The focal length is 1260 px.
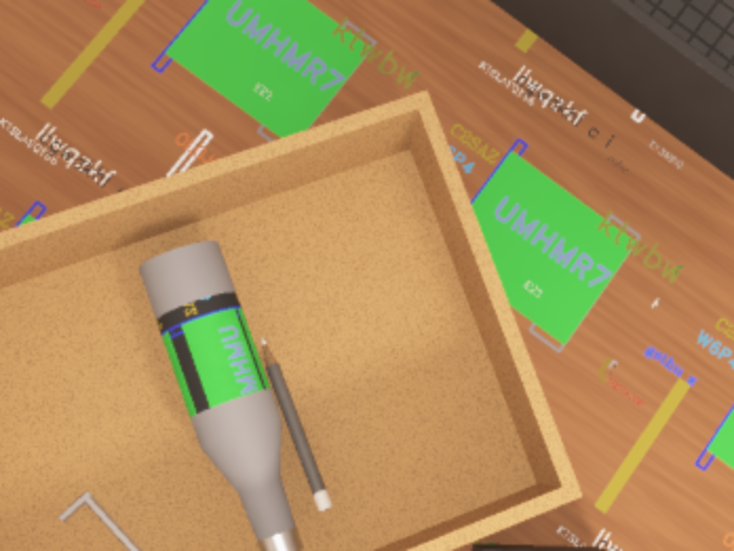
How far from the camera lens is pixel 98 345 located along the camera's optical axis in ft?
3.178

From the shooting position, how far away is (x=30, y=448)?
957 mm

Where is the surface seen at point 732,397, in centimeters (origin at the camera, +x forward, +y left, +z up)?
(97.2, -29.0, -9.7)

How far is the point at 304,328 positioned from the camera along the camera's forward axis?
0.972 m

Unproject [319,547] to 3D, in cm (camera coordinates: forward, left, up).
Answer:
(94.9, 3.3, -20.1)

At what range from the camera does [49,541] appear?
0.948m

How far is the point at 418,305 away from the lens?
97.6 centimetres

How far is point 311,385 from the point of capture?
0.966m

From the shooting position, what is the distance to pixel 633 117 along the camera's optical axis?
1003 mm

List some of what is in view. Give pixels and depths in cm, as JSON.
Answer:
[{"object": "hex key", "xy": [106, 520], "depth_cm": 94.5}, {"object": "pen", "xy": [296, 431], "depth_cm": 94.2}]

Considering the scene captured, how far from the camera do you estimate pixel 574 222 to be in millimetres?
990
